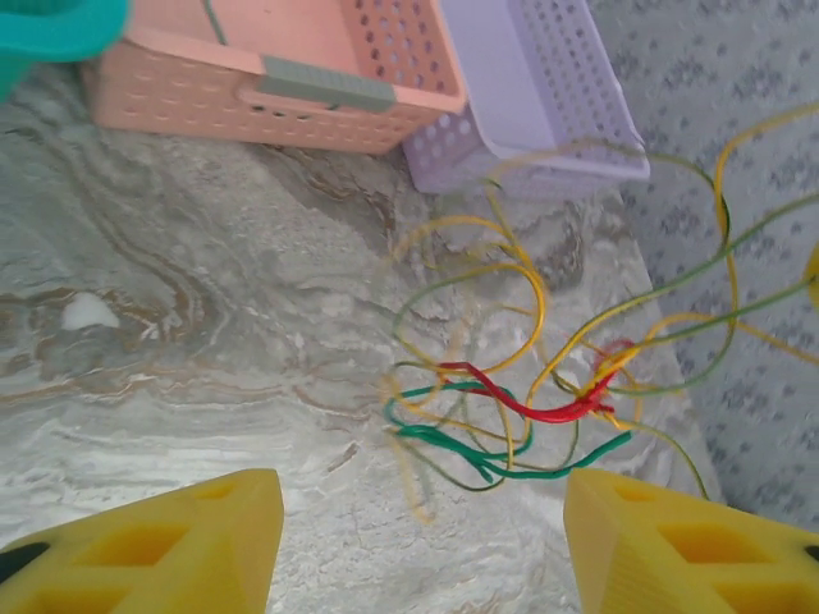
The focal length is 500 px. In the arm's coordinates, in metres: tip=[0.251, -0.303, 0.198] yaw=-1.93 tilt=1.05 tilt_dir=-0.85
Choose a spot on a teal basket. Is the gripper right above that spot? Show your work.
Teal basket: at (41, 31)
Spot straight below the gripper: (161, 516)
Offset right in the picture: about -0.088 m
Offset up in the picture: about 0.132 m
Picture right, in the arm's axes = (cos(yaw), sin(yaw)) = (cos(-1.93), sin(-1.93)) = (-0.352, -0.936)
Picture up, in the arm's axes = (-sin(yaw), cos(yaw)) = (0.936, -0.352)
Move = offset right * picture right + offset up * picture up = -0.088 * (-0.352, -0.936) + 0.132 * (0.936, -0.352) = (0.155, 0.036) m
Goal = tip + move = (0.251, -0.303) + (0.155, 0.036) = (0.406, -0.267) m
Length of the move = sqrt(0.155^2 + 0.036^2) = 0.159 m
Lined up (within 0.02 m)? 0.159 >= 0.02, so no
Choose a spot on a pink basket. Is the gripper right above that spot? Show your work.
Pink basket: at (346, 76)
Spot straight below the gripper: (161, 516)
Offset right in the picture: about 0.024 m
Offset up in the picture: about 0.208 m
Picture right, in the arm's axes = (cos(yaw), sin(yaw)) = (cos(-1.93), sin(-1.93)) = (-0.352, -0.936)
Picture up, in the arm's axes = (-sin(yaw), cos(yaw)) = (0.936, -0.352)
Move = offset right * picture right + offset up * picture up = 0.024 * (-0.352, -0.936) + 0.208 * (0.936, -0.352) = (0.186, -0.096) m
Goal = tip + move = (0.251, -0.303) + (0.186, -0.096) = (0.437, -0.399) m
Length of the move = sqrt(0.186^2 + (-0.096)^2) = 0.209 m
Lined up (within 0.02 m)? 0.209 >= 0.02, so no
